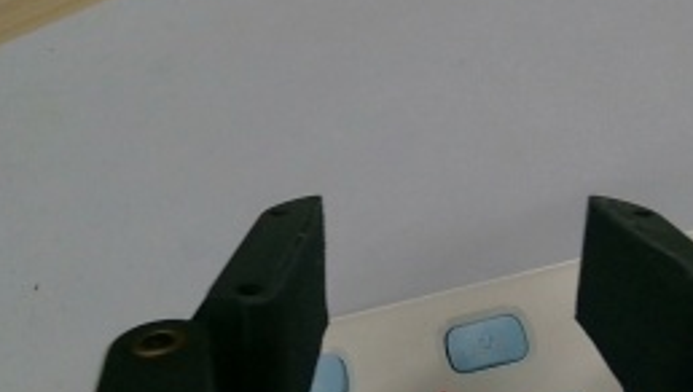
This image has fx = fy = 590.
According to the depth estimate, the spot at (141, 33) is 28 centimetres from the camera.
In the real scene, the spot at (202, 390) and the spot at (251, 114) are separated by 18 centimetres, point to point.
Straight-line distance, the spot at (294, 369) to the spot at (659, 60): 18 centimetres.
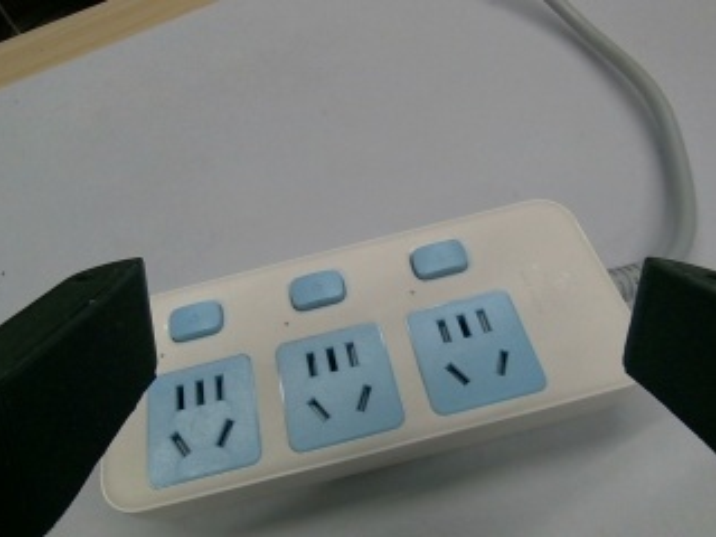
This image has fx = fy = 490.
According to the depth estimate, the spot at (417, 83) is 25 centimetres from the camera.
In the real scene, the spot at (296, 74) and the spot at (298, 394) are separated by 19 centimetres, point to point.
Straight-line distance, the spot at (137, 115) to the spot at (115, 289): 22 centimetres.
